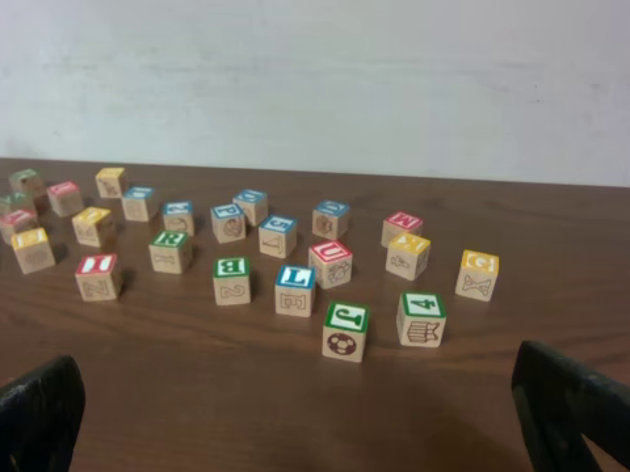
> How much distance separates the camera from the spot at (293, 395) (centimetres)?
about 29.2 cm
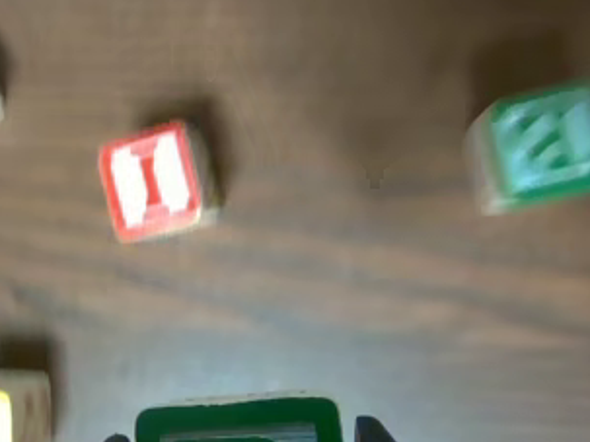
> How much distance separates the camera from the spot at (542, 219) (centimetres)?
about 22.0 cm
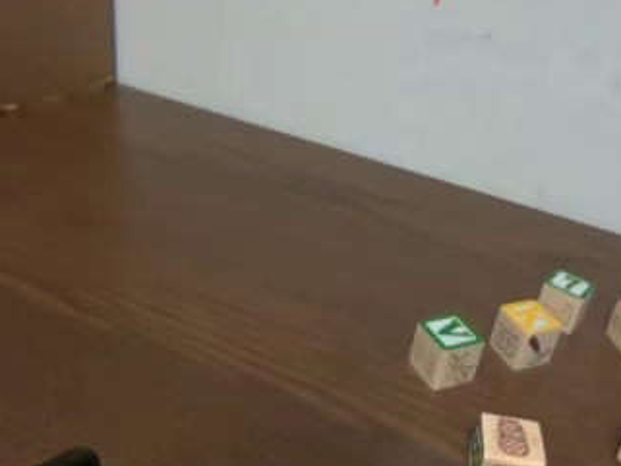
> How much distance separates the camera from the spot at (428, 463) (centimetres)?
about 31.0 cm
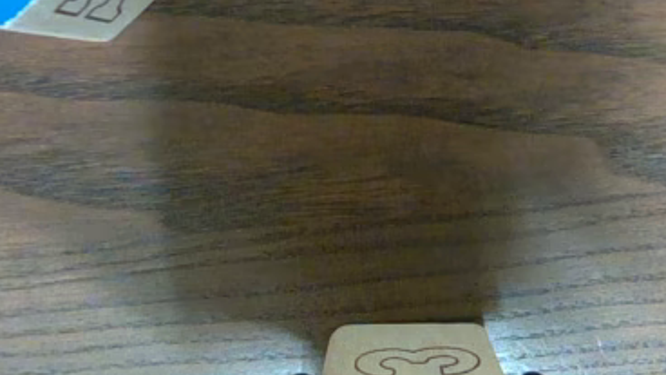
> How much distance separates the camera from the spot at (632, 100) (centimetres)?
about 10.0 cm
